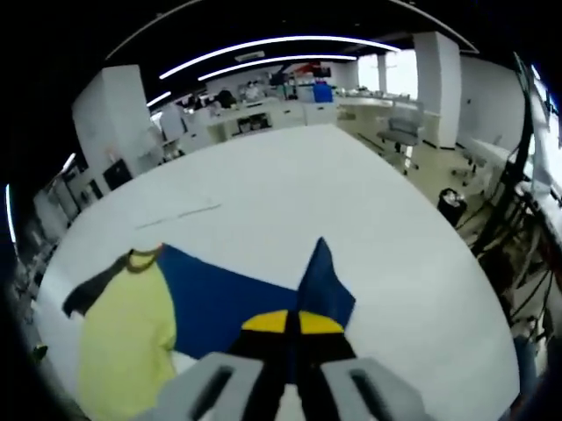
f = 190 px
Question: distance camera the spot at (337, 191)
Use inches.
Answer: 14.8 inches.

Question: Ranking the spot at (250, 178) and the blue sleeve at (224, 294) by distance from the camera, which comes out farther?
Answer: The spot at (250, 178).

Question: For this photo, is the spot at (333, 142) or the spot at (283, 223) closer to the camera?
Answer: The spot at (283, 223).

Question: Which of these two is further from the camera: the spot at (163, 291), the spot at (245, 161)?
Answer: The spot at (245, 161).

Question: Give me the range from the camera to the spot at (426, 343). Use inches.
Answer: 5.4 inches.

